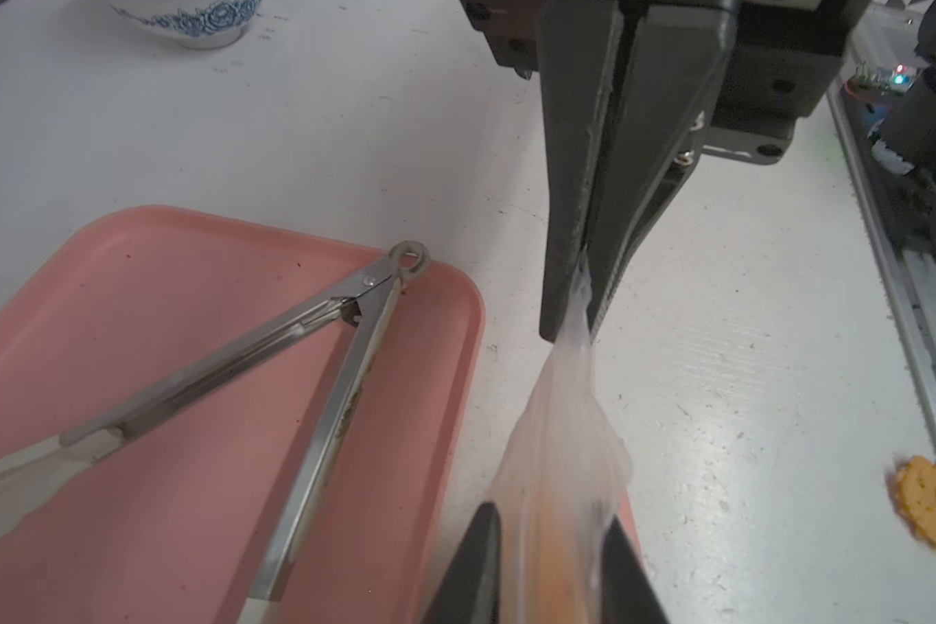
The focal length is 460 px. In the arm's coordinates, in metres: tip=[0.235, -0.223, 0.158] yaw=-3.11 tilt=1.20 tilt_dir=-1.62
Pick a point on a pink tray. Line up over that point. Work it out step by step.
Pink tray: at (140, 550)
Spot straight below the gripper: (524, 513)
Gap right in the image ≈ -0.132 m
Gap up in the image ≈ 0.013 m (measured in the arm's xy plane; from this camera angle, the point appears below the landing spot)
Image right, in the arm's axes = (cos(yaw), sin(yaw)) = (cos(-3.11), sin(-3.11)) = (-1.000, -0.032)
Image up, in the arm's axes = (-sin(yaw), cos(yaw)) = (0.032, -1.000)
Move = gap right × image right + gap up × image up = -0.132 × (-1.000, -0.032) + 0.013 × (0.032, -1.000) = (0.132, -0.009) m
Goal = tip + move = (0.235, -0.223) + (0.132, -0.009) = (0.367, -0.232) m
Distance to move = √(0.132² + (-0.009)²) = 0.132 m
Already lined up (within 0.02 m)? 0.132 ≥ 0.02, so no
